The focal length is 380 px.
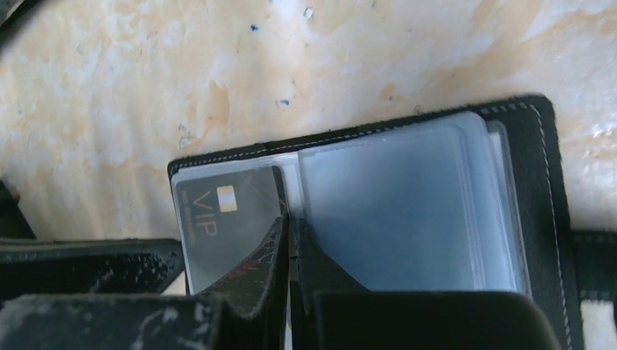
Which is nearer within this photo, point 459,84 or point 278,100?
point 459,84

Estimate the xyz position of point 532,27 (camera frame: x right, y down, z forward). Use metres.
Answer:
(0.066, -0.044, 0.111)

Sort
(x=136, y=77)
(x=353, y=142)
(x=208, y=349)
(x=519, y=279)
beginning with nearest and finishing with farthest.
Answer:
(x=208, y=349) < (x=519, y=279) < (x=353, y=142) < (x=136, y=77)

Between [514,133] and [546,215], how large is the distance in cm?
2.5

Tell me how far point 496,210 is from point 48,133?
0.258 meters

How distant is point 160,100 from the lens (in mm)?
185

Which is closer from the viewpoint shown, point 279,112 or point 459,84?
point 459,84

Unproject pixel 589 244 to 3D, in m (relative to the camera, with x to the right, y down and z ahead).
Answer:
(0.081, 0.020, 0.108)

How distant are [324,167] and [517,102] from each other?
66 millimetres

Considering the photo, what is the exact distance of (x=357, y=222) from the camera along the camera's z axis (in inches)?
5.28

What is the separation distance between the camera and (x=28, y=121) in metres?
0.243

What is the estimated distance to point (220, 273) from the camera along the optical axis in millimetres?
166

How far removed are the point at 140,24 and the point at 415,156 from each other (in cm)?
15.3

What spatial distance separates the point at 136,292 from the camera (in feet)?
0.536

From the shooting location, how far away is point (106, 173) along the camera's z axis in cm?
21.2

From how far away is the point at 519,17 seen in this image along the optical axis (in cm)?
11.2

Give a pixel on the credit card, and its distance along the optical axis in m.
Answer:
(215, 223), 0.163 m

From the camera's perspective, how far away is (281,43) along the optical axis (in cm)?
15.0
